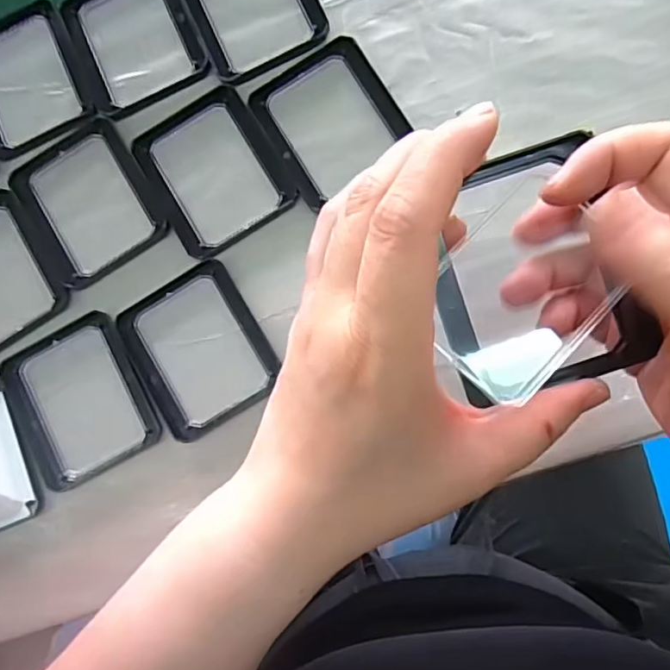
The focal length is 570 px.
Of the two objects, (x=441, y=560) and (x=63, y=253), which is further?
(x=441, y=560)

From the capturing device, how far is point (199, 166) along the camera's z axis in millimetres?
326

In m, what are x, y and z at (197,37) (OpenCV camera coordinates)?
(-0.078, -0.169, 0.336)

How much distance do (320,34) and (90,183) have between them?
15.5 cm

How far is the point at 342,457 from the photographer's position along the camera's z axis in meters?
0.166

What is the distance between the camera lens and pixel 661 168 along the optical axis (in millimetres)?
171

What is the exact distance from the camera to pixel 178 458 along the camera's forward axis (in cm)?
29.7

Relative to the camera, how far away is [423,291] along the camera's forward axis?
149 millimetres

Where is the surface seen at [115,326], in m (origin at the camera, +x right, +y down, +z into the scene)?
(-0.120, -0.004, 0.317)

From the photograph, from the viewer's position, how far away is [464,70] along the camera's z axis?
0.315 meters

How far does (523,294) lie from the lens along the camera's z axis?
0.666ft

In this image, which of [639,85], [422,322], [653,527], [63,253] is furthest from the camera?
[653,527]

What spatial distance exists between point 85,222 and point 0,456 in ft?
0.447

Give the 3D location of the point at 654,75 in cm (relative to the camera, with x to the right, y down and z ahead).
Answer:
(16.7, -13.5, 29.8)

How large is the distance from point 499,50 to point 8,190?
0.287 meters

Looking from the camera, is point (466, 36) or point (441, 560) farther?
point (441, 560)

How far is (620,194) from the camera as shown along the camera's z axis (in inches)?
6.11

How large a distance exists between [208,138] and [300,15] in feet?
0.287

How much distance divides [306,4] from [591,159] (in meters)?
0.225

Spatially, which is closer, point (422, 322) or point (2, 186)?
point (422, 322)

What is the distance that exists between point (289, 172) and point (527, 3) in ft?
0.521

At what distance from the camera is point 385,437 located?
16.2 centimetres

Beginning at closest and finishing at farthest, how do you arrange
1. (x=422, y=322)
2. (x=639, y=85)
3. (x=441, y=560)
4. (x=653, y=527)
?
(x=422, y=322), (x=639, y=85), (x=441, y=560), (x=653, y=527)
